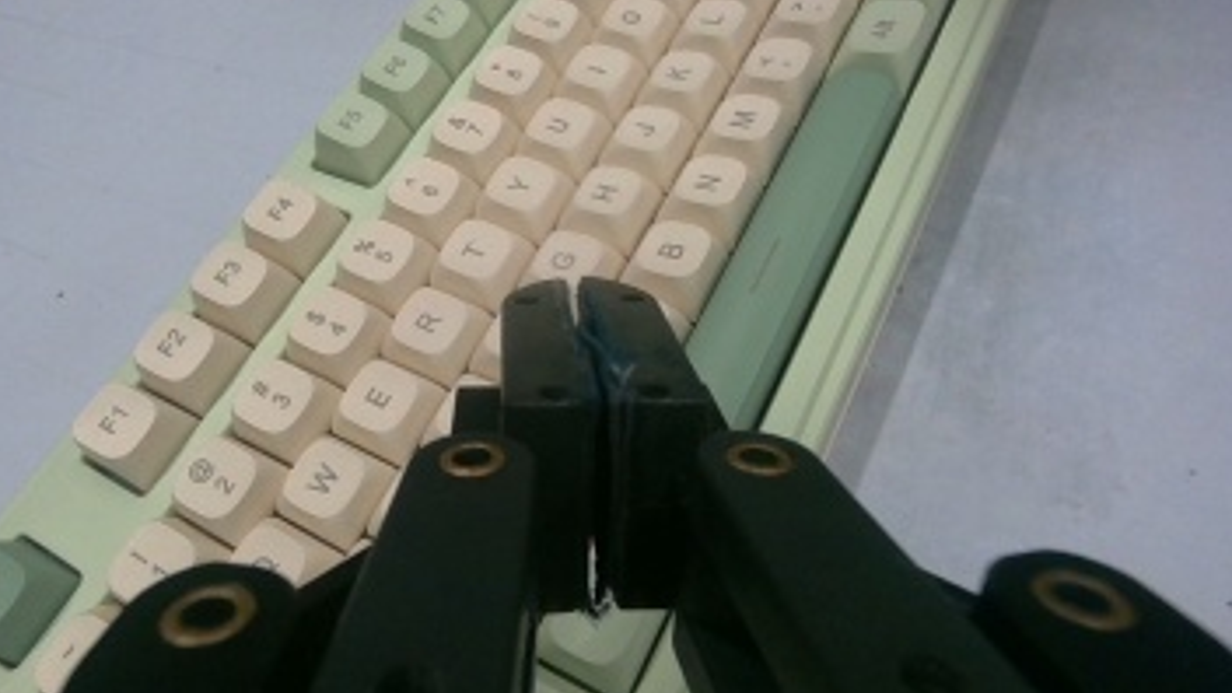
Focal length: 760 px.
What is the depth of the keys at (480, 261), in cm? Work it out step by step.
Real span: about 1.7 cm
Edges: (463, 295), (499, 227)
Span in pixels = sqrt((499 - 463)^2 + (295 - 227)^2) = 77 px
Distance from the camera = focal length * real span / span in pixels = 760 * 1.7 / 77 = 16.8 cm
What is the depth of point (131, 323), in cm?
21.9
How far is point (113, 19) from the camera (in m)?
0.302
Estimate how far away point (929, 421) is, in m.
0.153
